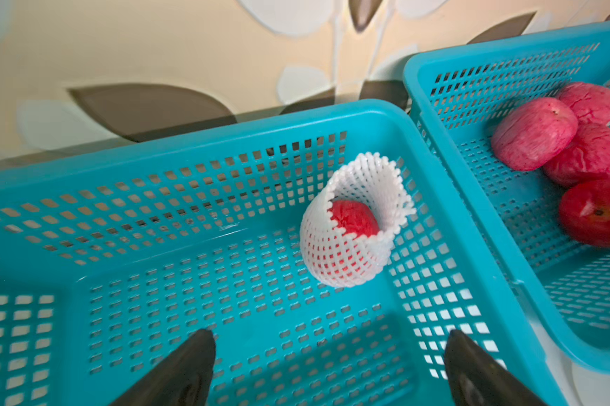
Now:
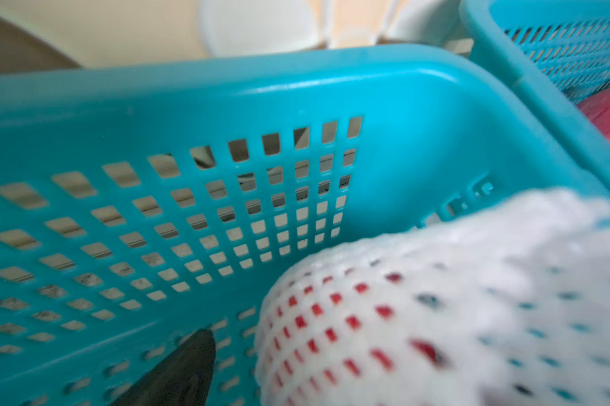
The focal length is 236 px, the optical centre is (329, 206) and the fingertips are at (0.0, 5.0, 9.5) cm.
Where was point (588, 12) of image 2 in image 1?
[498, 57]
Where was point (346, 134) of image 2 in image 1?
[339, 138]
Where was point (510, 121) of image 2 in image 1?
[405, 134]
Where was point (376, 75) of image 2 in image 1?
[349, 115]
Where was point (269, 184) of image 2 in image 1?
[305, 160]
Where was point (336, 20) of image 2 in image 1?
[339, 77]
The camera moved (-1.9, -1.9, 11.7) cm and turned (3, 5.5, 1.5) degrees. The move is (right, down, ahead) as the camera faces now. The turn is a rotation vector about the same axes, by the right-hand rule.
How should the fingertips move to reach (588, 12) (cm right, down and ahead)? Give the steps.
In image 1: (498, 57)
Lens distortion: small
Without the rotation = (498, 57) rotated by (-3, -5.5, -1.5) degrees = (458, 78)
Shift in x = 458 - 588 = -130 px
Pixels from centre = 458 - 329 = 129 px
Depth = (focal length * move right - pixels from centre * move ahead) / shift = (236 * (-1.9) - 129 * 11.7) / (-130) = (-448.4 - 1509.3) / (-130) = -1957.7 / (-130) = 15.1 cm
Right of the camera: about 16.7 cm
Down from the camera: about -11.7 cm
From the fingertips = (right, down, depth) - fingertips = (16.7, -11.7, 15.1) - (0.0, 5.0, 9.5) = (16.7, -16.7, 5.6) cm
Would closing now pinch that exact spot? no
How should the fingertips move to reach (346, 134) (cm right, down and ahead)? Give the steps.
In image 1: (339, 138)
Lens distortion: small
Without the rotation = (339, 138) rotated by (-3, -5.5, -1.5) degrees = (315, 151)
Shift in x = 315 - 346 = -31 px
Pixels from centre = 315 - 329 = -14 px
Depth = (focal length * move right - pixels from centre * move ahead) / shift = (236 * (-1.9) - (-14) * 11.7) / (-31) = (-448.4 - (-163.8)) / (-31) = -284.6 / (-31) = 9.2 cm
Right of the camera: about 0.7 cm
Down from the camera: about -2.6 cm
From the fingertips = (right, down, depth) - fingertips = (0.7, -2.6, 9.2) - (0.0, 5.0, 9.5) = (0.7, -7.6, -0.3) cm
Would closing now pinch that exact spot? no
